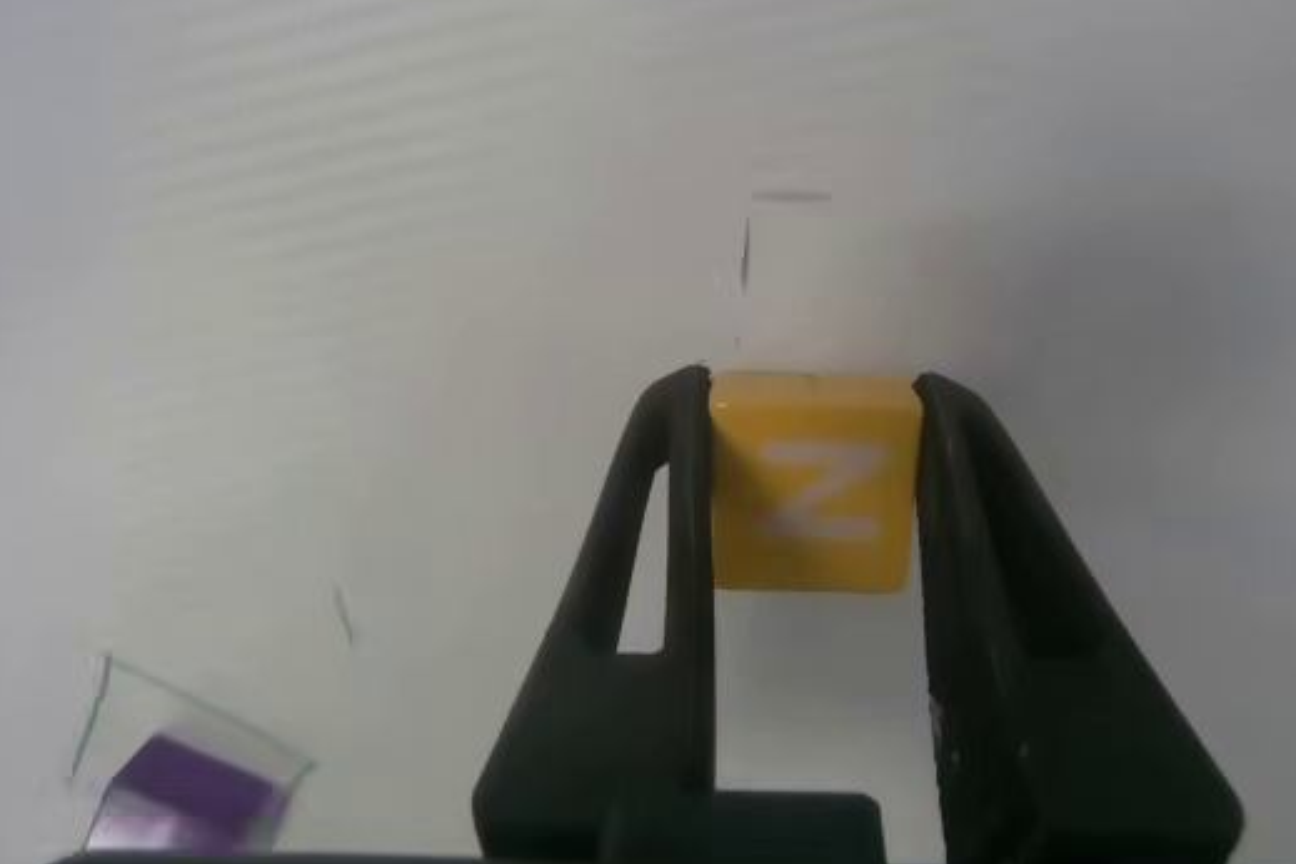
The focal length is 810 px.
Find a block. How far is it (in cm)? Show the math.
Location: (815, 430)
Endpoints: (810, 589), (816, 374)
Size in pixels = √((816 − 810)² + (589 − 374)²) = 215 px
True size ≈ 3.3 cm
Depth = focal length × true size / size in pixels = 810 × 3.3 / 215 = 12.4 cm
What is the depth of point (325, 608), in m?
0.176
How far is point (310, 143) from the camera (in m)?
0.137
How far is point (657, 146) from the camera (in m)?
0.136
